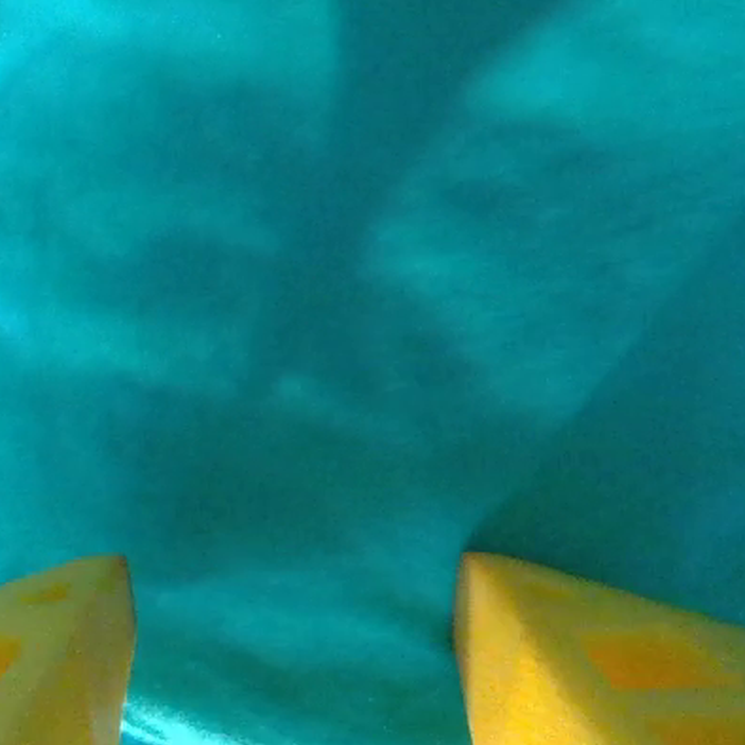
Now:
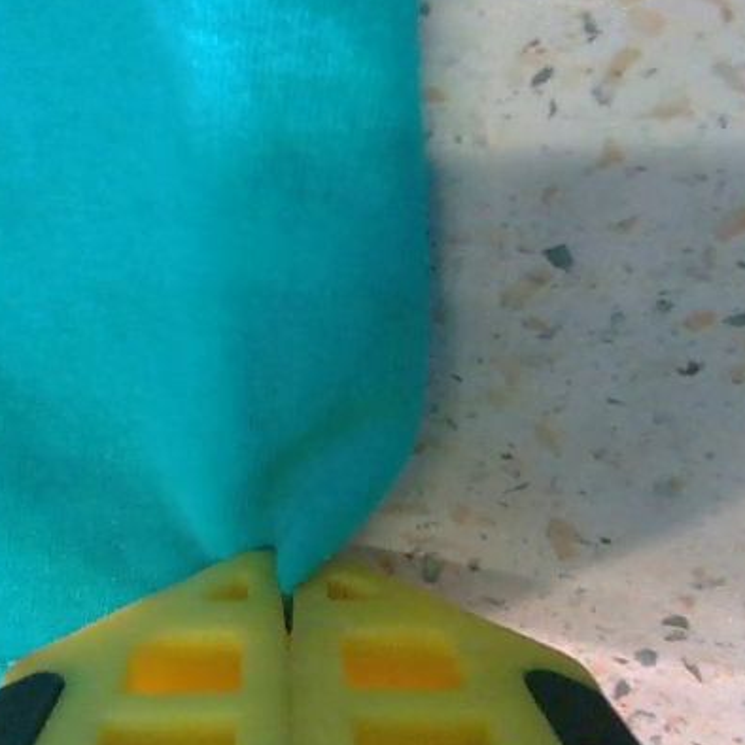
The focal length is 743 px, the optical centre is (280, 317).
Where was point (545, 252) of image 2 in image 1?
out of view
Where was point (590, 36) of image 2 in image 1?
out of view
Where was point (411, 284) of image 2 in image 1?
out of view
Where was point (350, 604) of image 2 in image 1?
on the gripper
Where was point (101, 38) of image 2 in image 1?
out of view
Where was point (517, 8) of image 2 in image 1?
out of view
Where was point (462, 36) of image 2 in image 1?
out of view
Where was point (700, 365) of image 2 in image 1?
out of view
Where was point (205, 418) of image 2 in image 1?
out of view
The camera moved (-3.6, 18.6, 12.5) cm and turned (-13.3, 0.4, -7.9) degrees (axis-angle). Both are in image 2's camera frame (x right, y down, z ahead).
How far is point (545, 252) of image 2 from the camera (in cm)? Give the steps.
Match in image 1: out of view, so can't triangulate
Estimated depth ≈ 7.0 cm
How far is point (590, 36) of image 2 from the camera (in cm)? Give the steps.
Match in image 1: out of view, so can't triangulate
Estimated depth ≈ 6.1 cm
